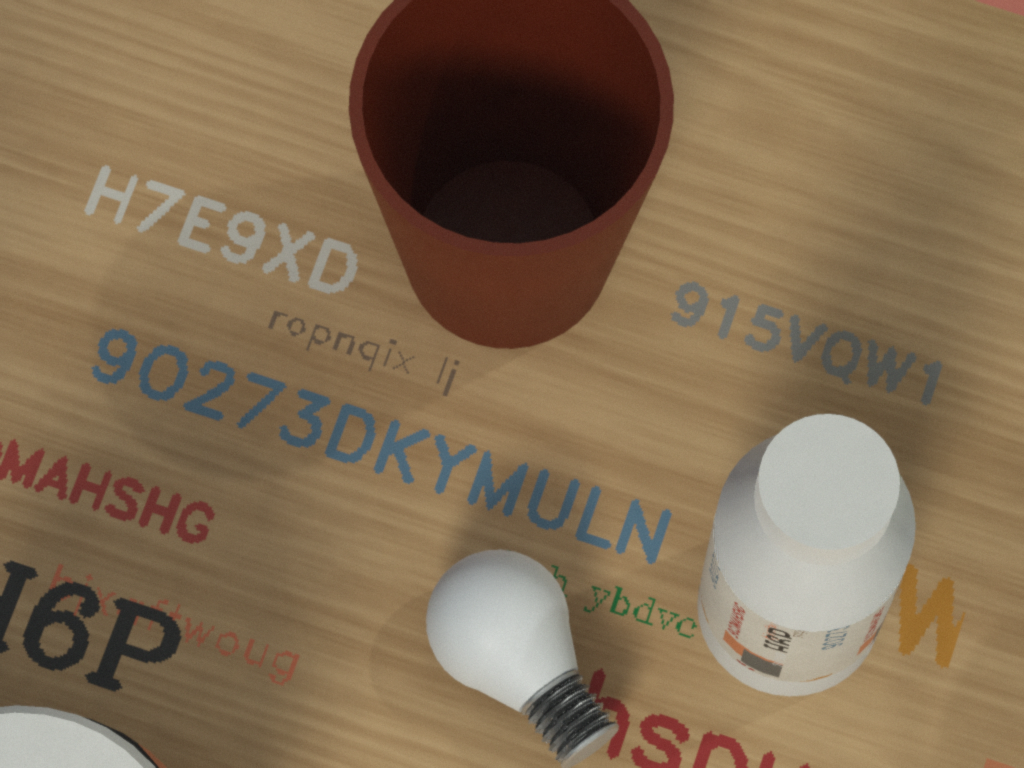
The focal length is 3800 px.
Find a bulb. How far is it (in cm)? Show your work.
Location: (517, 647)
Edges: (464, 684), (571, 639)
Size in the image = √((571 − 464)² + (684 − 639)²) = 116 px
Real size ≈ 2.7 cm
Distance = focal length × real size ÷ size in the image = 3800 × 2.7 ÷ 116 = 88.4 cm
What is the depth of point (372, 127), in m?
0.855
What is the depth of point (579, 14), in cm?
86.2
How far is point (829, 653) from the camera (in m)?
0.862
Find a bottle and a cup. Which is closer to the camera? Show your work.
Bottle: at (805, 556), depth ≈ 80.9 cm
Cup: at (510, 153), depth ≈ 93.3 cm
Depths: 80.9 < 93.3
Closer to the camera: bottle
